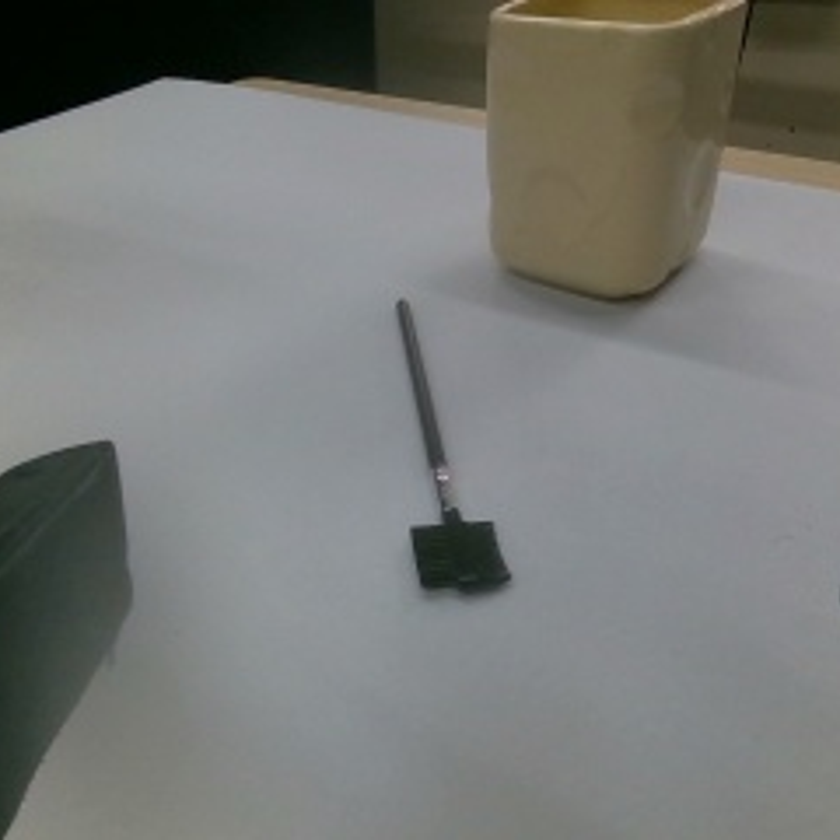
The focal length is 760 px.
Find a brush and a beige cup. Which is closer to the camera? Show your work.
Brush: at (460, 561), depth ~ 21.3 cm
Beige cup: at (610, 68), depth ~ 26.6 cm
Depths: 21.3 < 26.6
Closer: brush
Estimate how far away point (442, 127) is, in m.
0.526
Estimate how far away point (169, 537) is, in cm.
23.3
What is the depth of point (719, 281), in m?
0.332
